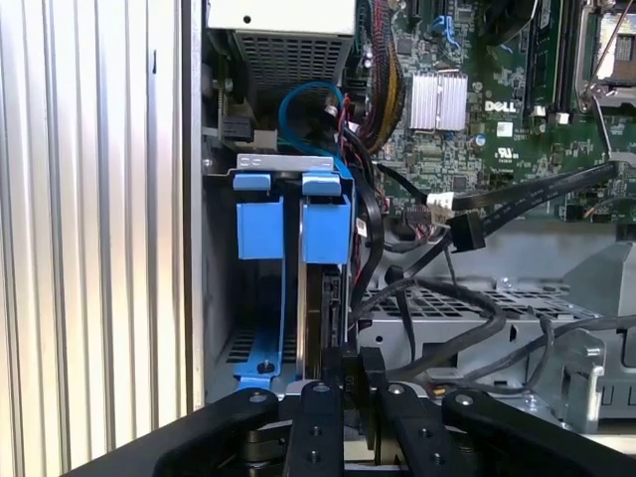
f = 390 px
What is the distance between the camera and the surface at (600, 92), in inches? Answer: It's 12.3in away.
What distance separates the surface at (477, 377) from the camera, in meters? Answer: It's 0.246m away.
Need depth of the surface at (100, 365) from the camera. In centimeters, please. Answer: Around 33.8cm.
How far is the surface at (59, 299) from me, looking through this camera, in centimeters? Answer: I'd say 33.0cm.
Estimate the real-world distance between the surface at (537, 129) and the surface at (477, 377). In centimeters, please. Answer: Somewhere around 20.5cm.
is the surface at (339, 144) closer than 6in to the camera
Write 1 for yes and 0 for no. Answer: 0
